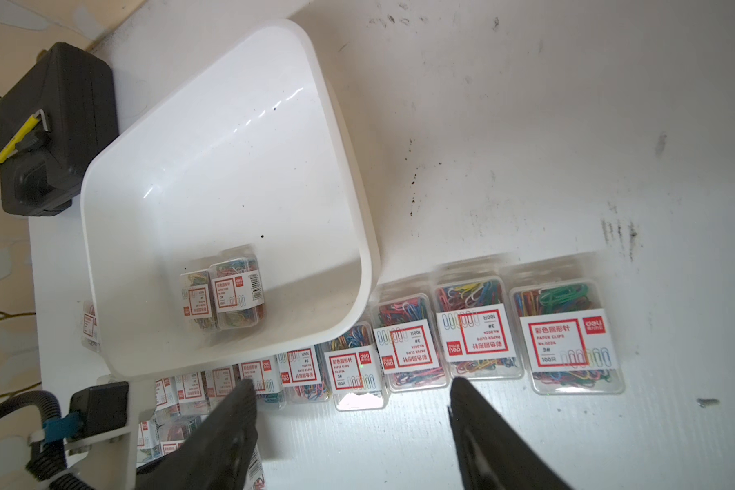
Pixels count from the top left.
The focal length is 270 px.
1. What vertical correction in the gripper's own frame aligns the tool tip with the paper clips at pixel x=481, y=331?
Move the gripper 2.3 in down.
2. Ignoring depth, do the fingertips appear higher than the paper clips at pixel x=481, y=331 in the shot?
No.
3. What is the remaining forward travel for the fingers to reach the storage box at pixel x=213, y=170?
10.9 in more.
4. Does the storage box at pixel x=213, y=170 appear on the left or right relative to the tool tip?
My answer: left.
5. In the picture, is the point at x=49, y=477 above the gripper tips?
No.
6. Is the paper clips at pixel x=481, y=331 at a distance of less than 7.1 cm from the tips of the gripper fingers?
no
